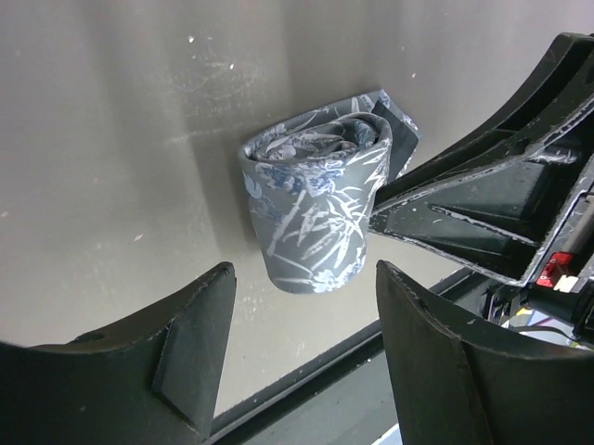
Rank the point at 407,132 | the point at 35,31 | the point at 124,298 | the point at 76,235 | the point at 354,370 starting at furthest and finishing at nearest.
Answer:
1. the point at 354,370
2. the point at 407,132
3. the point at 124,298
4. the point at 76,235
5. the point at 35,31

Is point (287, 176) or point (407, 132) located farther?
point (407, 132)

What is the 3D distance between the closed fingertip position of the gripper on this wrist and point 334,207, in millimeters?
31

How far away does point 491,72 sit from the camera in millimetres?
288

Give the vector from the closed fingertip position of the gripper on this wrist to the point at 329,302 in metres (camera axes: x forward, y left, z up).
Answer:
(0.121, -0.020, -0.040)

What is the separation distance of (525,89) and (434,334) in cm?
14.6

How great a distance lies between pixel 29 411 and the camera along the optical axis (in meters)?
0.045

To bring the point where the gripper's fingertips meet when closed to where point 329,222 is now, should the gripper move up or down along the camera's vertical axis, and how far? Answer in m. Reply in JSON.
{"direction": "up", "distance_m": 0.019}

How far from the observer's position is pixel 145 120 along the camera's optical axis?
0.516 ft

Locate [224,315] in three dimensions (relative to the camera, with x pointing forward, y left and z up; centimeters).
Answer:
(13.0, 2.8, -3.3)

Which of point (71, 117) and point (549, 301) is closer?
point (71, 117)

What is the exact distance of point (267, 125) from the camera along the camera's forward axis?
0.192 meters

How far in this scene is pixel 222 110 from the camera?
0.175 m

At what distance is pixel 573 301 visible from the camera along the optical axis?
409mm

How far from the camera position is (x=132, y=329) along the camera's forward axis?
0.080 metres

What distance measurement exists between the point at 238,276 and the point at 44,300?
94mm

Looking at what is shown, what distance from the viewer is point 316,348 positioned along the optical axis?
28.0cm

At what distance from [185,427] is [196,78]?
5.49 inches

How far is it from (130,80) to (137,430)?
0.133 m

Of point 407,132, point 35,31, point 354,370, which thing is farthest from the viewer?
point 354,370

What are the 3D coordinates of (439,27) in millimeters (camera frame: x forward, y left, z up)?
(239, -92, 130)

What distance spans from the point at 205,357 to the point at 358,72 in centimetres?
17.8

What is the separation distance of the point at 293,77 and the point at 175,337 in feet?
0.496

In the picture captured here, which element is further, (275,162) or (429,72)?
(429,72)

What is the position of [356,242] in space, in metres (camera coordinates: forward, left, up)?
(0.174, -0.026, -0.009)

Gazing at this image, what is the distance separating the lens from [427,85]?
0.251m

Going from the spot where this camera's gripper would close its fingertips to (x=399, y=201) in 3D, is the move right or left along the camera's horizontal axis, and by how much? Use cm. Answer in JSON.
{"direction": "right", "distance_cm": 4.7}
